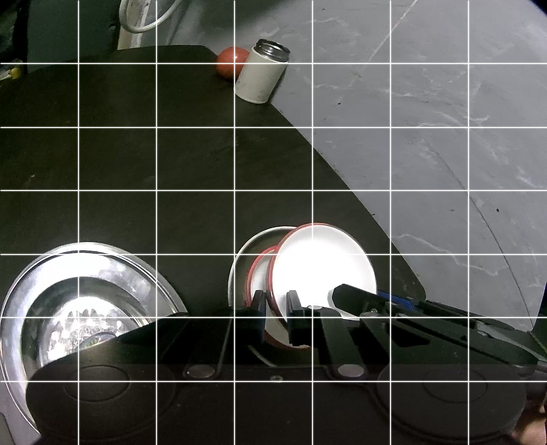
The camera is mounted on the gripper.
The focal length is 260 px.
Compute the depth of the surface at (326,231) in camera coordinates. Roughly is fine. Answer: 18 centimetres.
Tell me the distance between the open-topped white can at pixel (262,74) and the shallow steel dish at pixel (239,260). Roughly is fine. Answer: 30 centimetres.
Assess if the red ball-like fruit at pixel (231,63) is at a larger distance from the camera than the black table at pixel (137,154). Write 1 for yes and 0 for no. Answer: 1
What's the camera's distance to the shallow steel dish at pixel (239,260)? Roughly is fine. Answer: 24 centimetres.
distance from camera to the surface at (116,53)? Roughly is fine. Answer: 32 centimetres.
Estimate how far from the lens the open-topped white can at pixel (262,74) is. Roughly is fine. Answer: 35 centimetres.
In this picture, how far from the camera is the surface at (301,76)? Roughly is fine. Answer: 36 centimetres.
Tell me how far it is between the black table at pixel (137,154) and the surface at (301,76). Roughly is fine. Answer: 29 centimetres.
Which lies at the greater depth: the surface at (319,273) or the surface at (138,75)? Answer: The surface at (138,75).
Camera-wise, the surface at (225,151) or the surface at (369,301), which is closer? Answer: The surface at (369,301).
